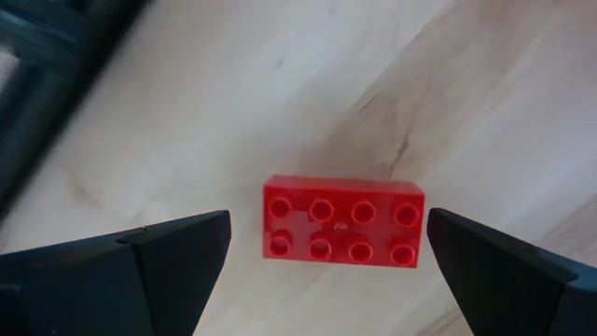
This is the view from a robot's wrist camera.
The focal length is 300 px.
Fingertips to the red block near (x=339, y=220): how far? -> Measured at the fingertips, my distance to the red block near (x=339, y=220) is 0.5 centimeters.
